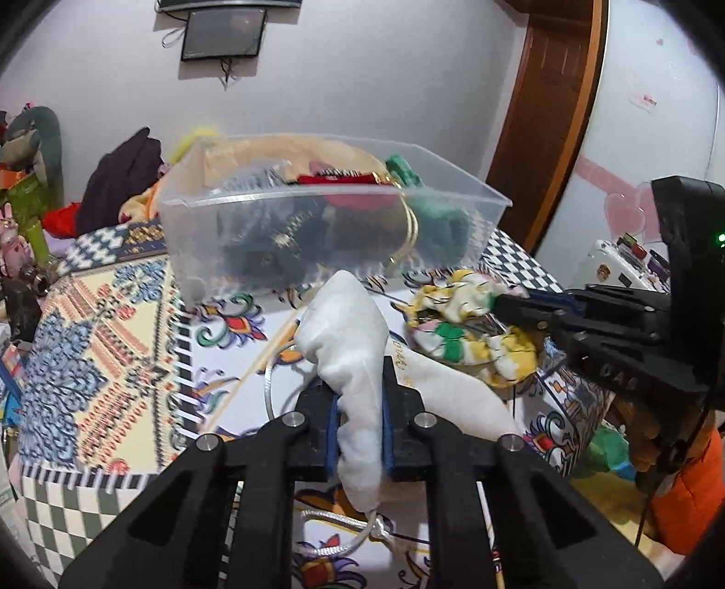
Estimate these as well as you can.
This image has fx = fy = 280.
The white drawstring pouch at pixel x=356, y=346 sits 97 mm from the camera.
Measured point to point, the white drawstring pouch at pixel x=356, y=346 and the spot at pixel x=546, y=156 are 2225 mm apart.
Measured from the camera, the spot at pixel x=531, y=358 is 142 mm away.
The spot at pixel x=271, y=332 sits 161 mm from the camera.
